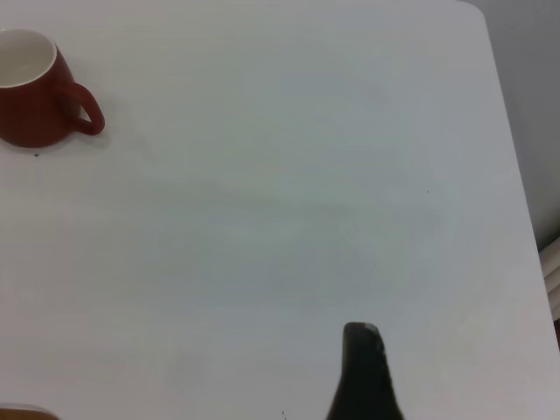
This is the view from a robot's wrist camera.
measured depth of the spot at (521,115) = 85.5 centimeters.
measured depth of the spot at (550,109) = 84.3 centimeters.
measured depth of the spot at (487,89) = 64.9 centimeters.
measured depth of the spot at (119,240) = 51.0 centimeters.
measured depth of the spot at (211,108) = 59.9 centimeters.
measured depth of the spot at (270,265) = 51.1 centimeters.
